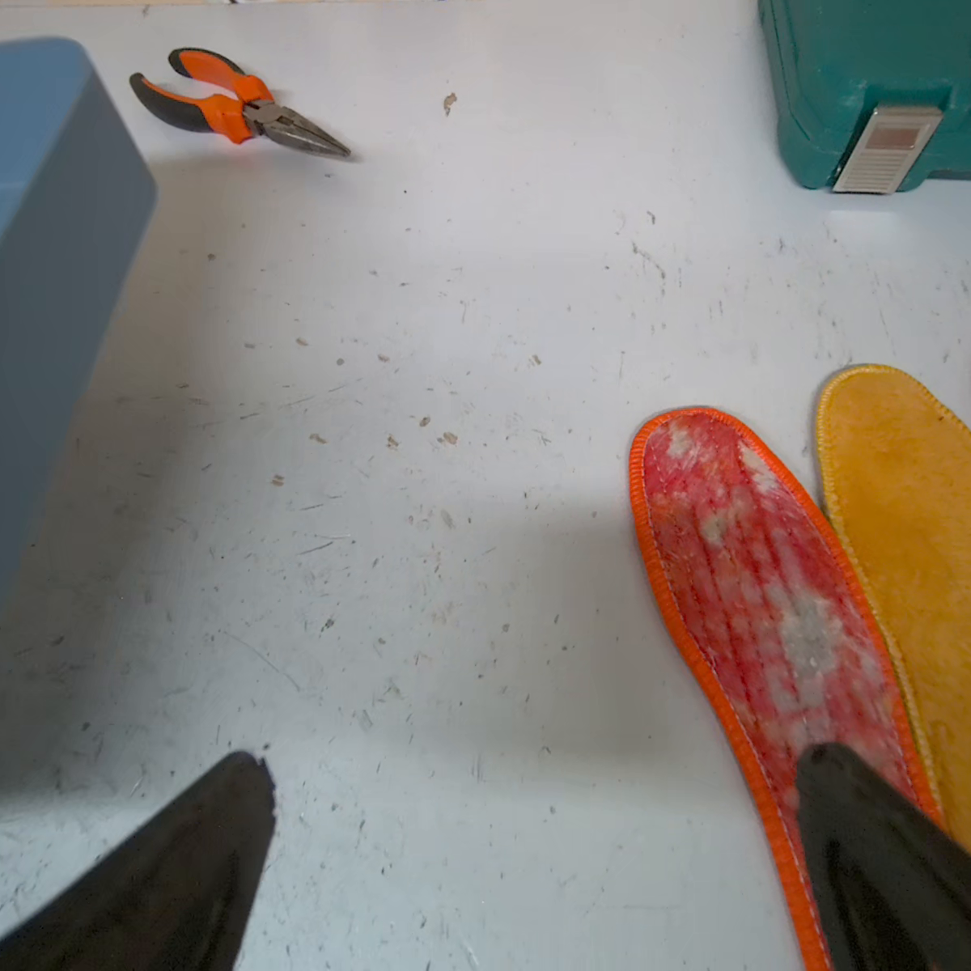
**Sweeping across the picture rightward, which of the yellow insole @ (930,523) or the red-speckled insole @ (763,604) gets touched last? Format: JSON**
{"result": "the yellow insole"}

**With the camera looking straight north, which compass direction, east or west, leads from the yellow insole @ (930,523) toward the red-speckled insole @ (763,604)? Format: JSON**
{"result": "west"}

